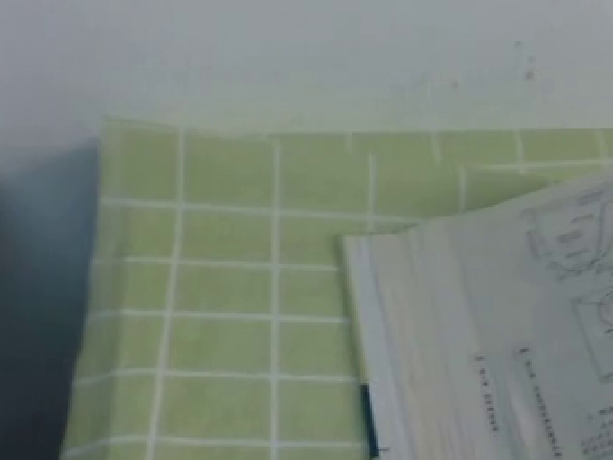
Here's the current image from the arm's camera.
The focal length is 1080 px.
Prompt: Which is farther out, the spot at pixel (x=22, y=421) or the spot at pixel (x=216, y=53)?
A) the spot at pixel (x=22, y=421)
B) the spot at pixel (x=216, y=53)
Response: A)

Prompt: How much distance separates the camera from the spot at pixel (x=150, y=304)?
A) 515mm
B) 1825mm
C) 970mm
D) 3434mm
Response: A)

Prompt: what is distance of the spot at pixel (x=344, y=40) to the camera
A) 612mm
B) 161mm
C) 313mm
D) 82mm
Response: A)

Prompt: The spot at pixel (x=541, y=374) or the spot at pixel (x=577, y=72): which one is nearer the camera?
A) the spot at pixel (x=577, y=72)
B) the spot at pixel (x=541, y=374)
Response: B)

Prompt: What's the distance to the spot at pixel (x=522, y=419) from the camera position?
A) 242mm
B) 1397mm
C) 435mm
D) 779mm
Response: C)

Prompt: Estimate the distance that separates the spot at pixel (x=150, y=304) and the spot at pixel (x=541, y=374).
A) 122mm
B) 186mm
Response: B)

